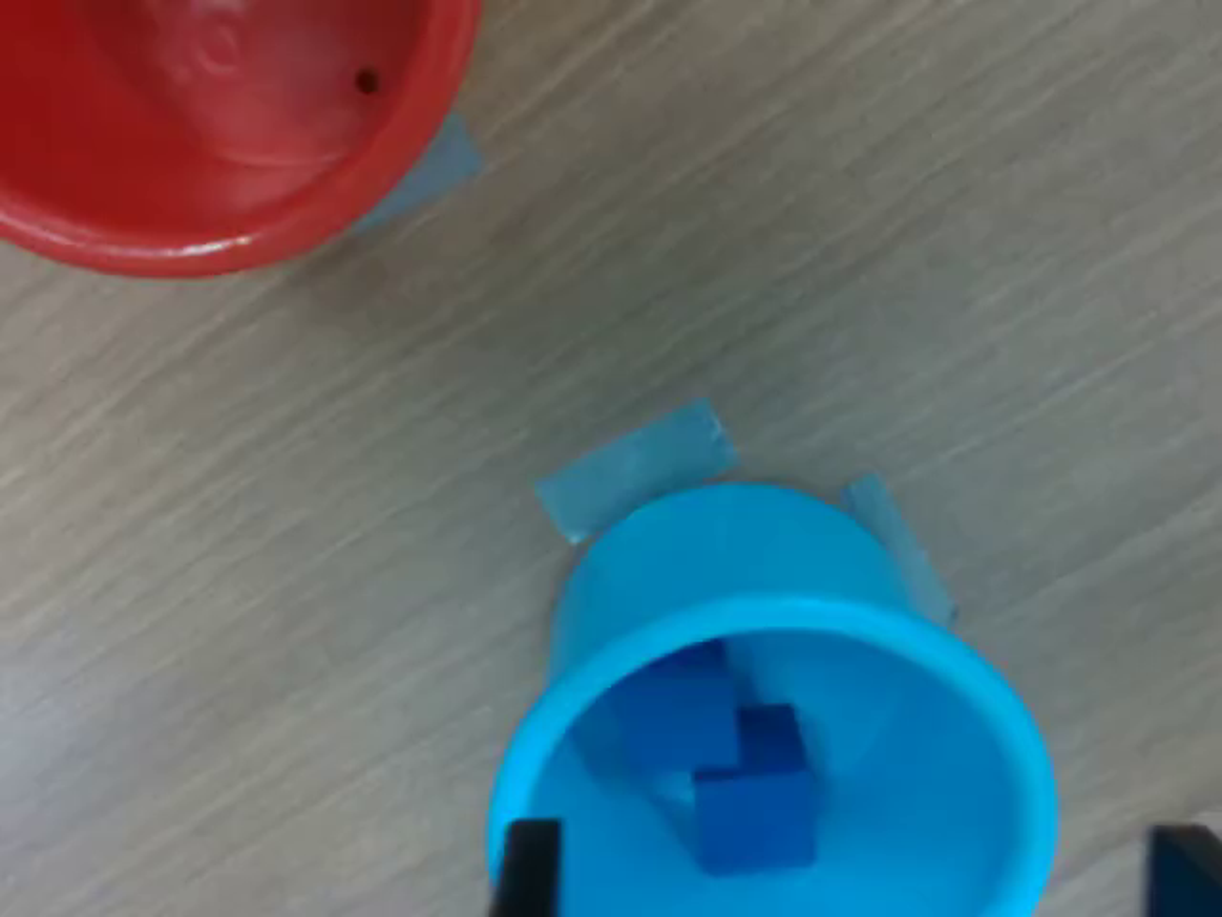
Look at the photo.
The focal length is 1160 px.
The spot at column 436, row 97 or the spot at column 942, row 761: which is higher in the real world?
the spot at column 436, row 97
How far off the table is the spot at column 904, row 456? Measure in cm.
0.0 centimetres
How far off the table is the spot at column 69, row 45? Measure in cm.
1.9 centimetres
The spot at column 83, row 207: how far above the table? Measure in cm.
6.4 centimetres
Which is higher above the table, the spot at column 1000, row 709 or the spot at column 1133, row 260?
the spot at column 1000, row 709
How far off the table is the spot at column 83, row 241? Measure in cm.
7.1 centimetres
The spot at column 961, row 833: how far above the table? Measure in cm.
5.6 centimetres
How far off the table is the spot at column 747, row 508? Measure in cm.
1.7 centimetres
